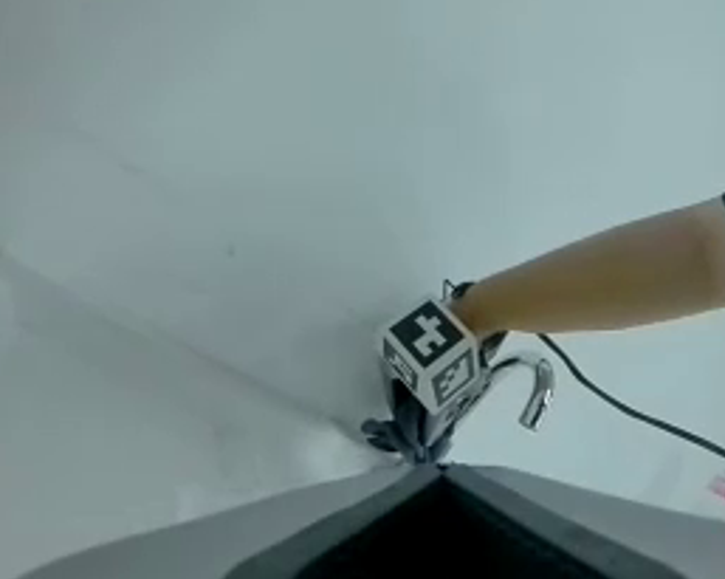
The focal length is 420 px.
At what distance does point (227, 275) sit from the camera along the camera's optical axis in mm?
439

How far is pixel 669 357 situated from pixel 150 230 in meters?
1.10

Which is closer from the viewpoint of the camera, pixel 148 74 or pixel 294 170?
pixel 148 74

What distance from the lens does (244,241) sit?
436 mm

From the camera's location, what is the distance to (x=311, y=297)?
18.98 inches

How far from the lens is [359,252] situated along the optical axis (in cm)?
48.9

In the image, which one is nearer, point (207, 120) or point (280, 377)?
point (207, 120)

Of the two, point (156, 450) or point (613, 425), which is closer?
point (156, 450)

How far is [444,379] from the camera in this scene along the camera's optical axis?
0.38 metres

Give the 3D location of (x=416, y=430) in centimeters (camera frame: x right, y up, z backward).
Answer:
(6.0, -16.8, -49.0)

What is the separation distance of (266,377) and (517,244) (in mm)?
382

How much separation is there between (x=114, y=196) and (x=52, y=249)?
0.08 m

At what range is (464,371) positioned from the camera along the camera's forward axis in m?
0.39

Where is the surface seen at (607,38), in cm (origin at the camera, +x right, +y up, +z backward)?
(38.1, 40.4, -53.8)

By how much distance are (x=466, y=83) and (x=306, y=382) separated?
1.352ft

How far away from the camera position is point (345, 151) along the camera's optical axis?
0.45m

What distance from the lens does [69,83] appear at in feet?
1.06

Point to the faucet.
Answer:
[534, 402]
